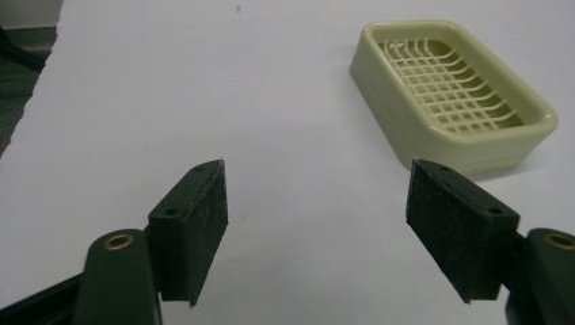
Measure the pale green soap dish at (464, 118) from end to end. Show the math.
Real size ≈ 13.1 cm
Edge pixels: (363, 31), (512, 167)
Size in the image = √((512 - 363)² + (167 - 31)²) = 202 px
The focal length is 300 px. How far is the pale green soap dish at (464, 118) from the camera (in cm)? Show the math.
Depth = focal length × real size / size in the image = 300 × 13.1 / 202 = 19.5 cm
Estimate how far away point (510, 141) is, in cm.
16.0
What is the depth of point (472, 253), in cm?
7.2
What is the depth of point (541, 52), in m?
0.265
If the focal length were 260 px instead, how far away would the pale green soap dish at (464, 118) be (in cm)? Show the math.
Depth = focal length × real size / size in the image = 260 × 13.1 / 202 = 16.9 cm
